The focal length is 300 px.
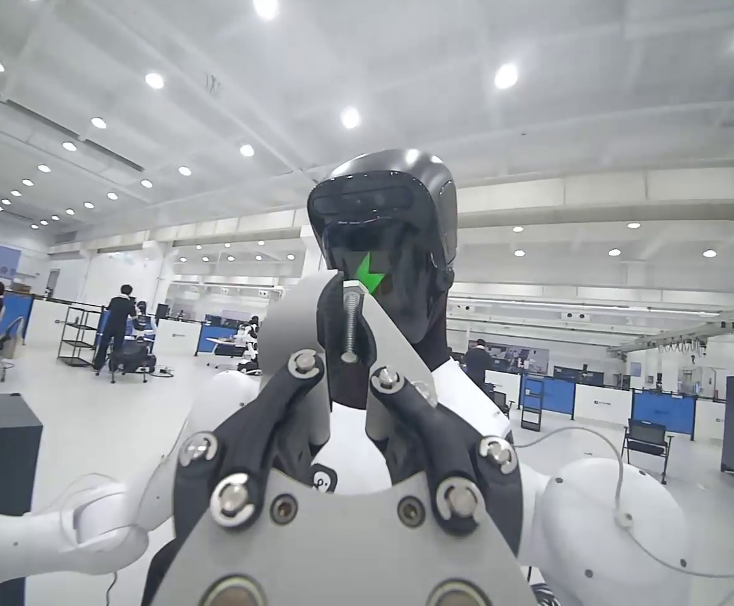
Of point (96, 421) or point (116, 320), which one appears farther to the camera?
point (116, 320)

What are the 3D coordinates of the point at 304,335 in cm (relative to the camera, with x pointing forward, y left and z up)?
(10.1, 2.1, -1.1)

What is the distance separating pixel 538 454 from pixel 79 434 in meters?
5.808

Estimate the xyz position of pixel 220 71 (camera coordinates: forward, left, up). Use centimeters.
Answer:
(369.5, 193.7, 307.1)

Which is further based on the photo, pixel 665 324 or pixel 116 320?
pixel 665 324

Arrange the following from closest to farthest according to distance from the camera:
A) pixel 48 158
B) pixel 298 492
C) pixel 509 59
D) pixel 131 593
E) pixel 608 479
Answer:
pixel 298 492
pixel 608 479
pixel 131 593
pixel 509 59
pixel 48 158

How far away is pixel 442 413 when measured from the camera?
3.31 inches

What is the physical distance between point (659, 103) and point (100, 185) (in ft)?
32.681

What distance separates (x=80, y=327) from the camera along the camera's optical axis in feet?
15.084

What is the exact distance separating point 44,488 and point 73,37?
5134 mm

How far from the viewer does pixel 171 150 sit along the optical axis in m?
5.137

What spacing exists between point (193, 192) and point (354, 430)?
7.682 m

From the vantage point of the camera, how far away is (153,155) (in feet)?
17.297

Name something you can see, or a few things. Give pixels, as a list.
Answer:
- threaded bolt (351,335)

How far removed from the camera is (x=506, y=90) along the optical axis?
12.502ft

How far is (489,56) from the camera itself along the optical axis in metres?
3.420

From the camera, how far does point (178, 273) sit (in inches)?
271.01

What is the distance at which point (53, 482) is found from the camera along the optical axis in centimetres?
181.7
